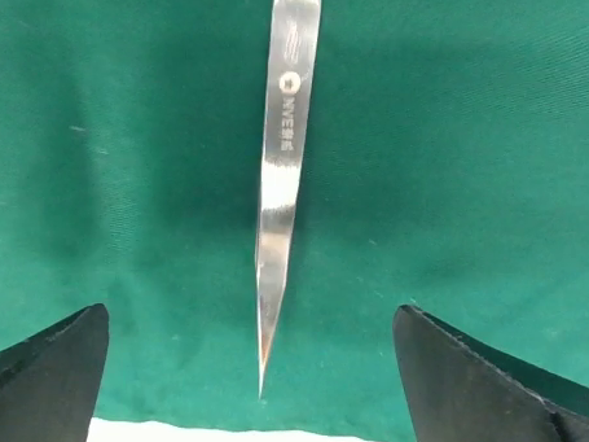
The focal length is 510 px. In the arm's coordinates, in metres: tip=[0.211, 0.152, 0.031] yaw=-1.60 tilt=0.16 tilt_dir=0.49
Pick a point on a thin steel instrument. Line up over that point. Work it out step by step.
Thin steel instrument: pixel (294, 22)
Going straight down, the gripper lands at: (255, 272)
Error right in the picture ≈ 0.009 m
Error up in the picture ≈ 0.078 m
Picture right, in the arm's axes = (cos(yaw), sin(yaw)) = (cos(-1.60), sin(-1.60)) = (-0.029, -1.000)
Picture up, in the arm's axes = (-sin(yaw), cos(yaw)) = (1.000, -0.029)
Move = error right × picture right + error up × picture up = 0.009 × (-0.029, -1.000) + 0.078 × (1.000, -0.029) = (0.078, -0.011) m
New position = tip + move = (0.211, 0.152) + (0.078, -0.011) = (0.289, 0.141) m
Distance to move = √(0.078² + (-0.011)²) = 0.079 m
Lined up to begin with (within 0.02 m)? 0.079 ≥ 0.02, so no
